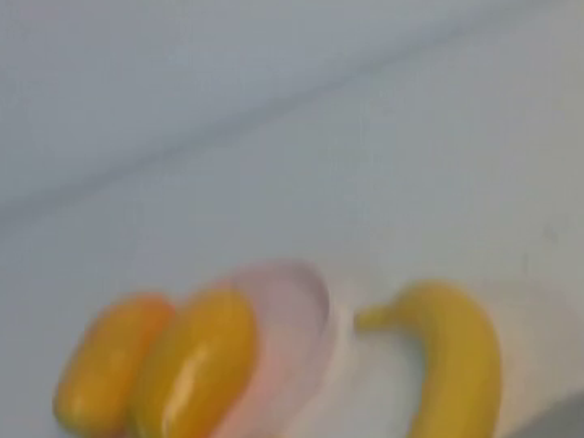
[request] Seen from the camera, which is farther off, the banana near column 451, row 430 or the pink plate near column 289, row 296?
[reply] The pink plate.
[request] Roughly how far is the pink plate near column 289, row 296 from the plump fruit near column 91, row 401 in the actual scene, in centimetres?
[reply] ~13.0 cm.
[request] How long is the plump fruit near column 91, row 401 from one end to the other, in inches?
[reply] ~3.7 in.
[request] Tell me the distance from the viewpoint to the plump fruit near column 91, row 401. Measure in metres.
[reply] ~0.542 m.
